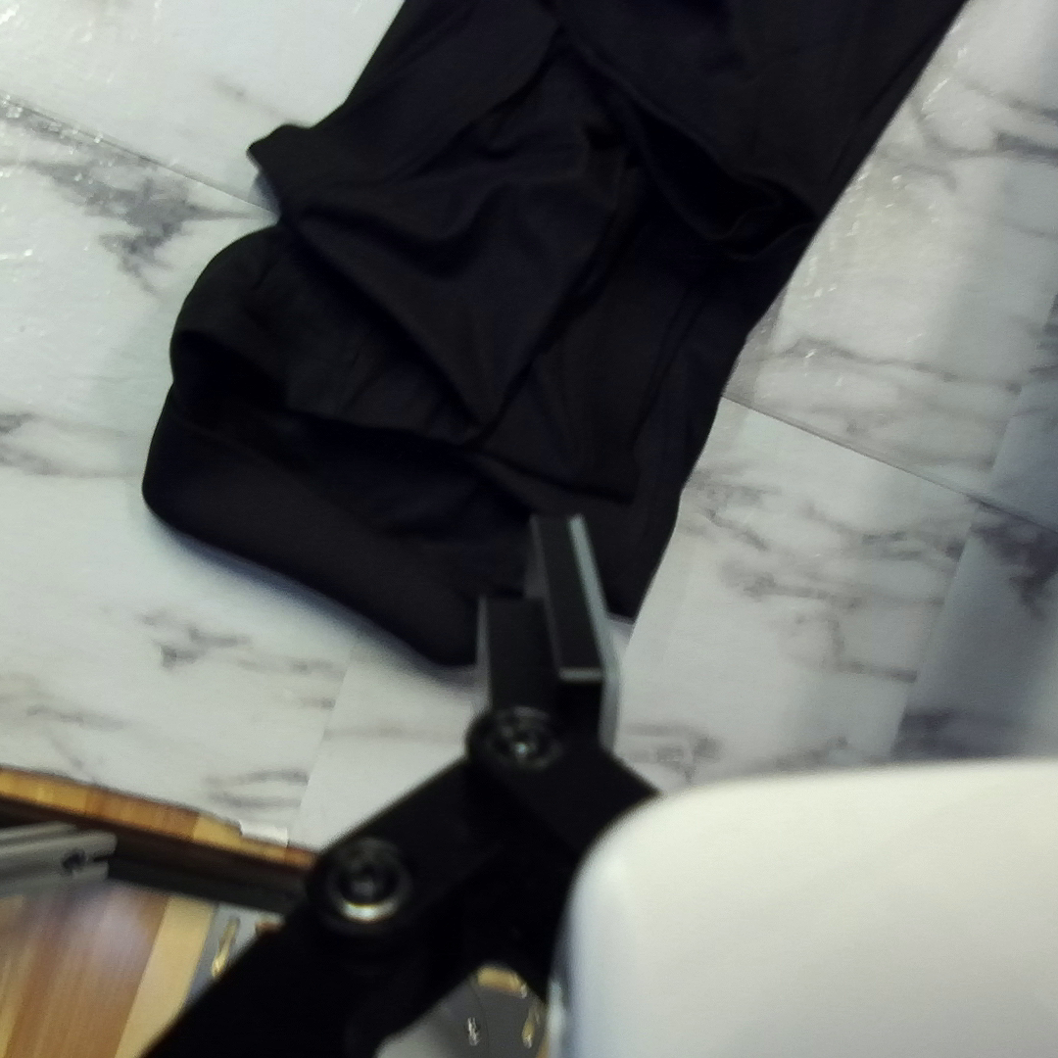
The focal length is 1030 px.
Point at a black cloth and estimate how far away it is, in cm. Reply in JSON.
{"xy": [456, 343], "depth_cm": 44.9}
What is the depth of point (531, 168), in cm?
45.3
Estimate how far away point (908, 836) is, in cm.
7.2
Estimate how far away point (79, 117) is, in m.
0.431
